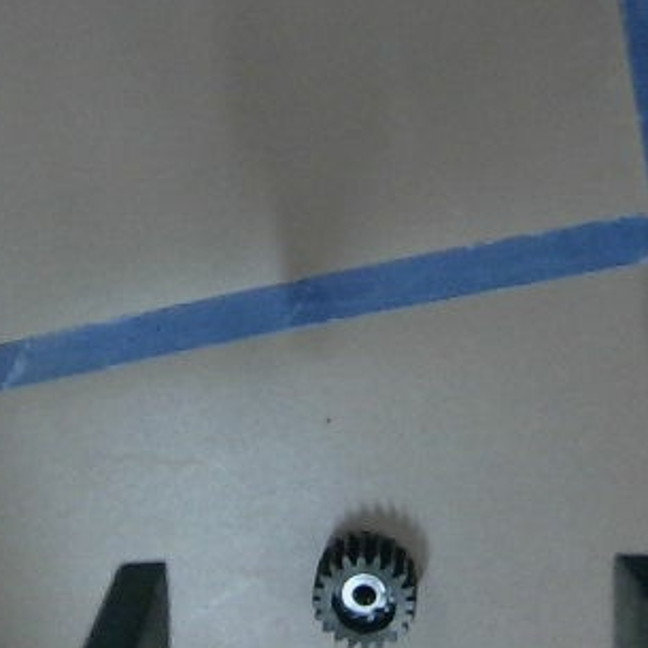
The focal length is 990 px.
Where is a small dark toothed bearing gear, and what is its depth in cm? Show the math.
Pixel: (364, 576)
Edge pixels: (364, 532), (364, 646)
Apparent size = 646 - 532 = 114 px
Physical size: about 2.5 cm
Depth = focal length * physical size / apparent size = 990 * 2.5 / 114 = 21.7 cm
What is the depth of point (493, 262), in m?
0.198
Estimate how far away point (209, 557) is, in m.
0.217
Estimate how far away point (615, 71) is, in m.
0.189
